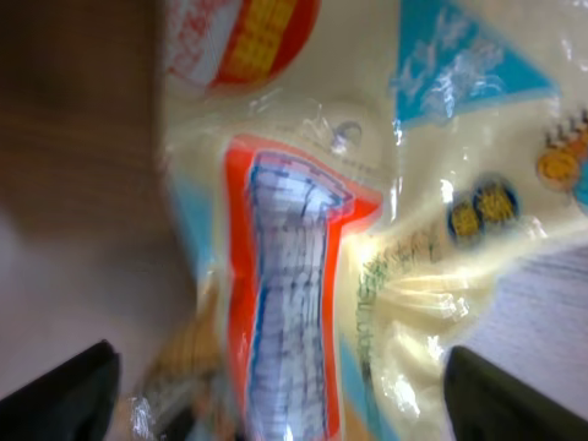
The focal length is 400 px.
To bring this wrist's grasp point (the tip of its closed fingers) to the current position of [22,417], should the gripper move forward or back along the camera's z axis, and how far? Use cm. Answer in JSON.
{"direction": "back", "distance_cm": 3.5}

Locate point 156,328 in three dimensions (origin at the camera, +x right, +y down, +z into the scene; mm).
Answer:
(-65, 51, 185)

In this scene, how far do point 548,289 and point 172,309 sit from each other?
15.0 centimetres

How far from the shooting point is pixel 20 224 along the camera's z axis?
0.531ft

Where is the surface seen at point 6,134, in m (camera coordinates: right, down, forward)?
(-0.105, -0.032, 0.140)

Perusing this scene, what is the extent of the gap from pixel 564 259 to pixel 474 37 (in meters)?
0.084

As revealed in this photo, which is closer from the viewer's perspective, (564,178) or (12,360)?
(564,178)

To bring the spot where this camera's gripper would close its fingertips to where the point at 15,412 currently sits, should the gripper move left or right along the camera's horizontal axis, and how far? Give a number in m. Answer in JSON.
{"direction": "left", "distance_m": 0.040}

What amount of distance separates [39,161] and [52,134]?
0.045 ft

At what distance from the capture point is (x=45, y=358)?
0.209 metres

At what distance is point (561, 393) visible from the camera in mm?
173

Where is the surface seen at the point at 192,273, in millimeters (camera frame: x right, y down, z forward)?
(-42, 22, 164)

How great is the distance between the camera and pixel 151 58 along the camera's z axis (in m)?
0.120

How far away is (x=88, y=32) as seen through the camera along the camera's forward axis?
11.8cm

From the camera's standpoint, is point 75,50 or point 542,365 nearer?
point 75,50

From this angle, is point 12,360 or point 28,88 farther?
point 12,360

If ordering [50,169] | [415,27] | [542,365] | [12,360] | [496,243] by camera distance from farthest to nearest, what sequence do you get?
[12,360] > [542,365] > [50,169] > [496,243] > [415,27]

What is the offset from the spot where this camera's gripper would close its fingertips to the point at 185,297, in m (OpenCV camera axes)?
(-0.043, -0.001, 0.076)

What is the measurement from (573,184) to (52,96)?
167 mm

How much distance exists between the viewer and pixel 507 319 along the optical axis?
0.155 m

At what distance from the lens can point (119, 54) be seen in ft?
0.397

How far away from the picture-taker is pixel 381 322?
0.136 meters

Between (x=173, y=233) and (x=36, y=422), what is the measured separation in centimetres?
9.5

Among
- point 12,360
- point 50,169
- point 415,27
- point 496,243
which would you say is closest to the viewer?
point 415,27

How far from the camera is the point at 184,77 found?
12.3 centimetres

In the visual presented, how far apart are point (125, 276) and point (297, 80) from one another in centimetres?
11.2

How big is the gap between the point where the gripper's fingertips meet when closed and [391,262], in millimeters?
53
